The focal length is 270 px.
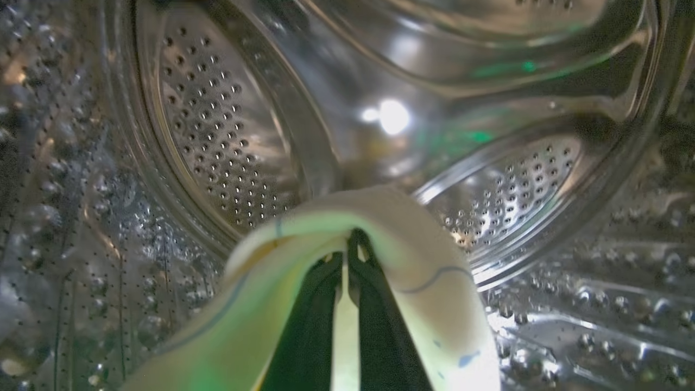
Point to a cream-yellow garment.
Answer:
(434, 272)

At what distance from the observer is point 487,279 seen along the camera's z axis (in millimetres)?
311
